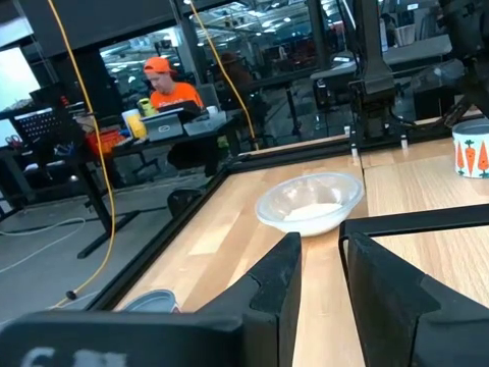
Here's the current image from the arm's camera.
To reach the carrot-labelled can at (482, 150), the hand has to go right.
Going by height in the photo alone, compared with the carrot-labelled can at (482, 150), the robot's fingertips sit lower.
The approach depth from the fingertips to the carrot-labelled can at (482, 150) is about 11 inches.
